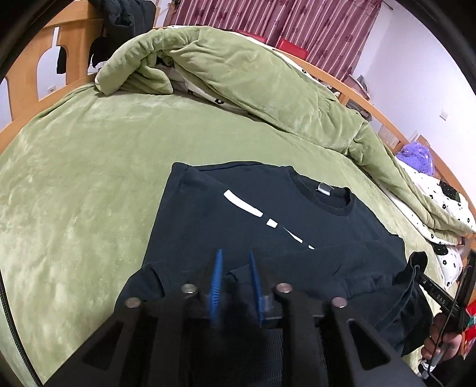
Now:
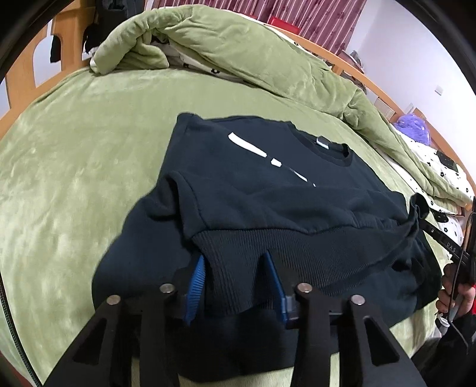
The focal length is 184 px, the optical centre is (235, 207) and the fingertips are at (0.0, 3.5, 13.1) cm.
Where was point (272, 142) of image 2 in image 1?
[270, 196]
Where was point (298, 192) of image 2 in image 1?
[290, 263]
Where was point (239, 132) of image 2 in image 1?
[236, 186]
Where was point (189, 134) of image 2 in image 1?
[182, 191]
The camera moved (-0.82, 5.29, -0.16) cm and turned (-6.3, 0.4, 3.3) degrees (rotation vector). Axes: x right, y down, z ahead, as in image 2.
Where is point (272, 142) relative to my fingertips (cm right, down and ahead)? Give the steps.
Same point in image 1: (270, 196)
Lens distortion: too large to triangulate
Estimated depth ≈ 27.4 cm
Right of the camera ≈ 5.9 cm
Down from the camera ≈ -10.3 cm
From the fingertips = (right, down, depth) - fingertips = (5.9, -10.3, 27.4) - (0.0, 3.5, 13.1) = (5.9, -13.8, 14.3) cm
Between the fingers? no
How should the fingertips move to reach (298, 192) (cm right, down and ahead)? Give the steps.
Same point in image 1: (290, 263)
Lens distortion: too large to triangulate
Estimated depth ≈ 20.0 cm
Right of the camera ≈ 7.2 cm
Down from the camera ≈ -1.7 cm
From the fingertips = (right, down, depth) - fingertips = (7.2, -1.7, 20.0) - (0.0, 3.5, 13.1) = (7.2, -5.2, 6.9) cm
Between the fingers? no
